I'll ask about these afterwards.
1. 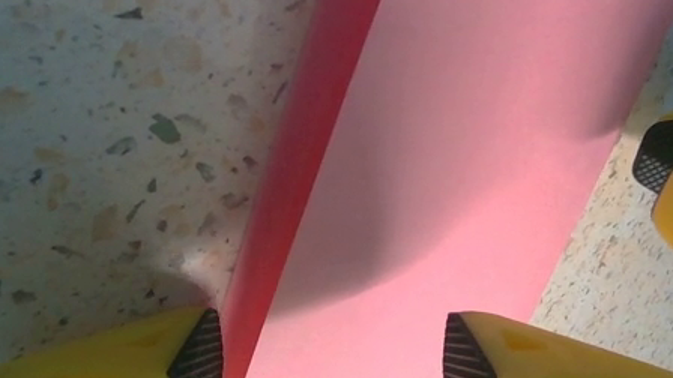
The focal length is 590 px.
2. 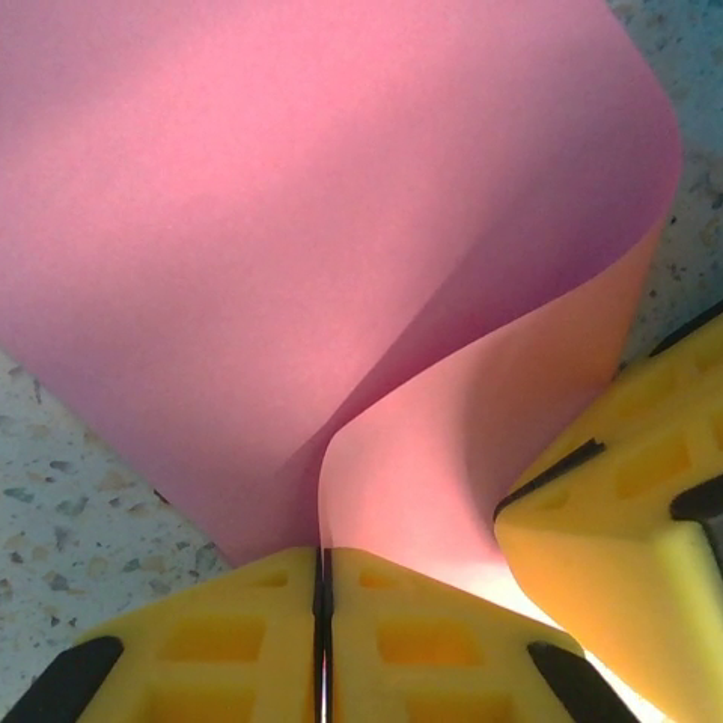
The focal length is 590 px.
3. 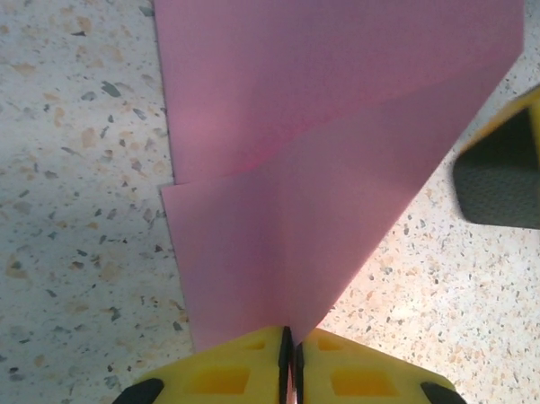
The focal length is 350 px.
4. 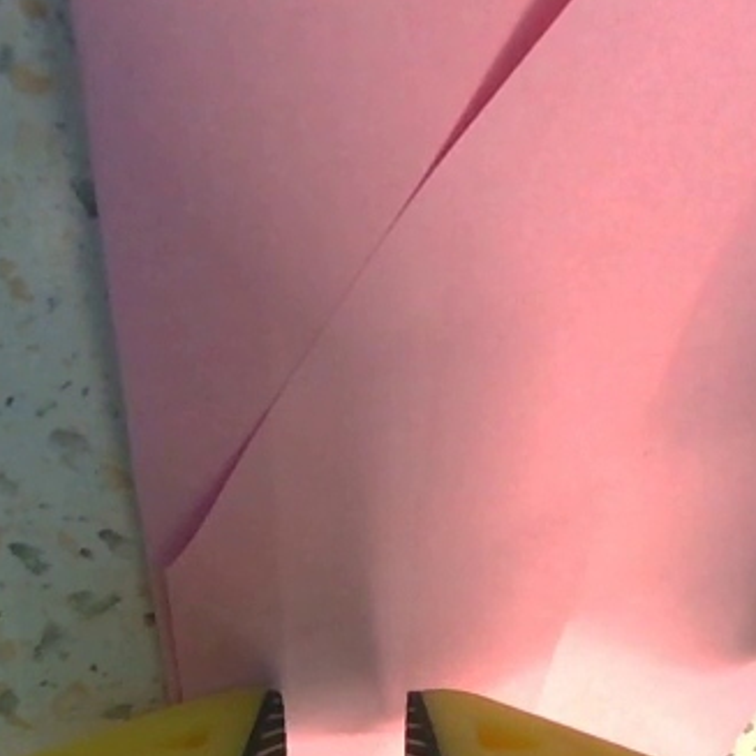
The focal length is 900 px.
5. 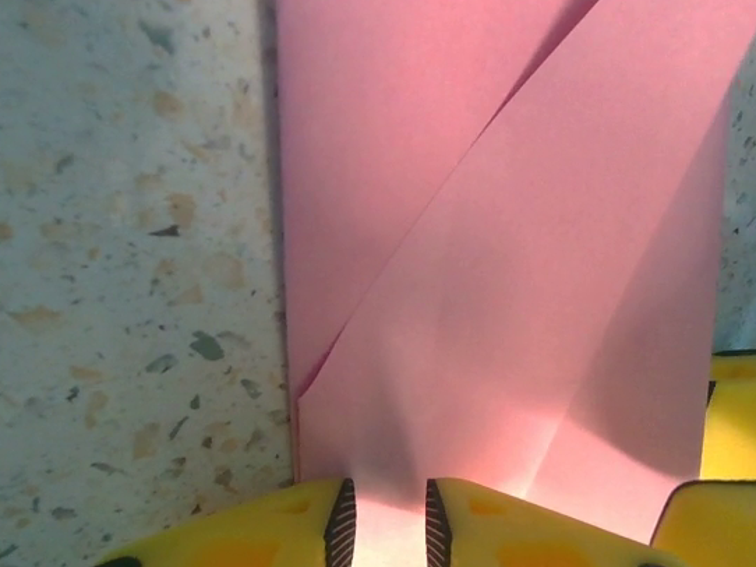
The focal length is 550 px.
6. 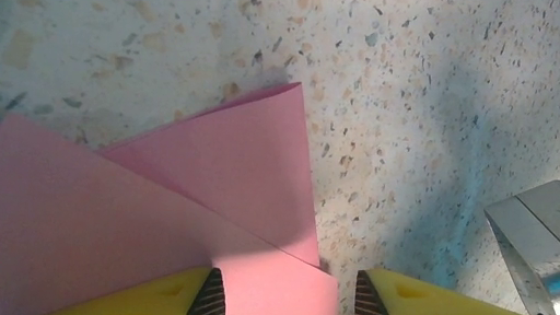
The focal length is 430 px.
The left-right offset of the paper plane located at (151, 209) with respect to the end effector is 0.026 m to the left.
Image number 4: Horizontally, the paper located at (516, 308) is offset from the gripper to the right.
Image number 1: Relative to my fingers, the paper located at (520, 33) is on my right.
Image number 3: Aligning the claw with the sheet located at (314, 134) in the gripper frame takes 0.007 m to the right and 0.041 m up.
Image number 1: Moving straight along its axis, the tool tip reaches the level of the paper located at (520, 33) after 0.030 m.
